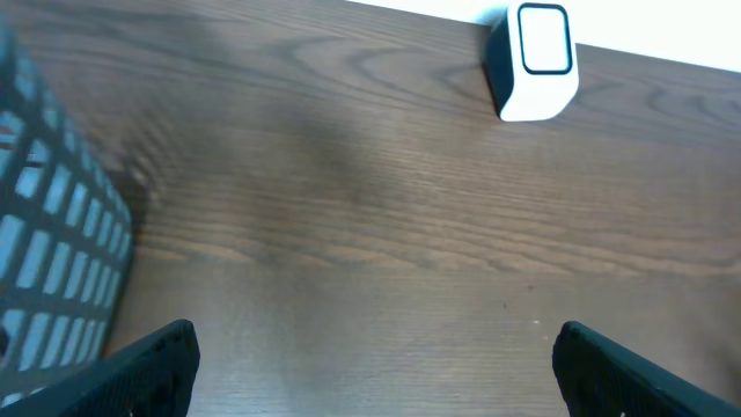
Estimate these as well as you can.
sideways move needed to align with the grey basket at (65, 216)?
Options: 16.0 centimeters left | 16.0 centimeters right
16.0 centimeters left
how far forward must the claw go to be level with the grey basket at (65, 216)
Options: 10.1 centimeters | 6.5 centimeters
10.1 centimeters
